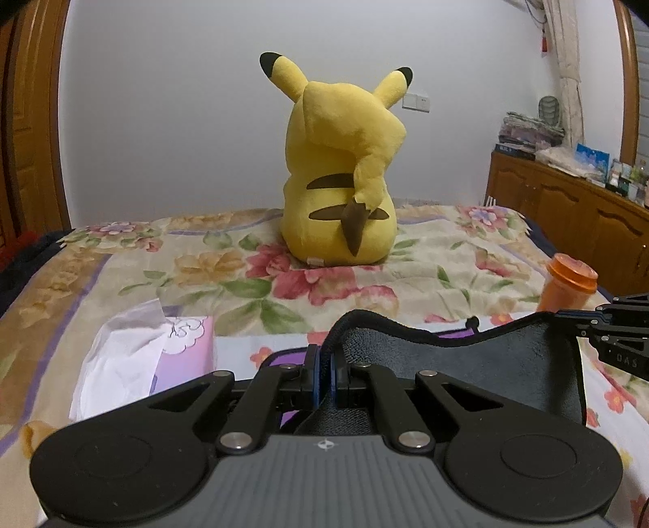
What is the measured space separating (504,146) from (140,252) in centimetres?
187.3

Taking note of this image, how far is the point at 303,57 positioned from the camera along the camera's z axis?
3.740ft

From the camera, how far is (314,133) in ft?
1.510

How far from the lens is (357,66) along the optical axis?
1210mm

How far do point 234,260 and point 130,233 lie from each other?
1.015 ft

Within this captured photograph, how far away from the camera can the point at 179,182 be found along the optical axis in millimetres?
1307

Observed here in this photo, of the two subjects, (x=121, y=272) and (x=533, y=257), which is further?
(x=533, y=257)

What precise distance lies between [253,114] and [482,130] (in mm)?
1311

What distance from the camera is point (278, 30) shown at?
103.8 centimetres

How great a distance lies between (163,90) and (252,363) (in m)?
1.417

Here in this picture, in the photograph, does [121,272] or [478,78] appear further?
[478,78]

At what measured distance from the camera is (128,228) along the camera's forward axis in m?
0.637

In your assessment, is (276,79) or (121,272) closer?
(121,272)

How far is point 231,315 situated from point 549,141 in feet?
6.063

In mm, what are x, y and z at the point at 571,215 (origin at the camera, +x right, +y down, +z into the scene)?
(1160, -317, 1063)

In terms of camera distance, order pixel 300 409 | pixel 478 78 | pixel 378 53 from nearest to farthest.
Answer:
pixel 300 409
pixel 378 53
pixel 478 78

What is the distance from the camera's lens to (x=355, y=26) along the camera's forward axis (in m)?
1.089

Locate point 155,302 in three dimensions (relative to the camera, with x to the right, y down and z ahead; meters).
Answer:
(-0.155, 0.019, 0.241)

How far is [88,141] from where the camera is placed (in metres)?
1.050

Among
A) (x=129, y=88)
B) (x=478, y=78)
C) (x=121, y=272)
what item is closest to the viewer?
(x=121, y=272)

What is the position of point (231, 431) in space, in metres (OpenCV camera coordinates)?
(-0.022, 0.035, 0.061)

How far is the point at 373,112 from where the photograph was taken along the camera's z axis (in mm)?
443

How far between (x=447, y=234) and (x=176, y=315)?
661 mm
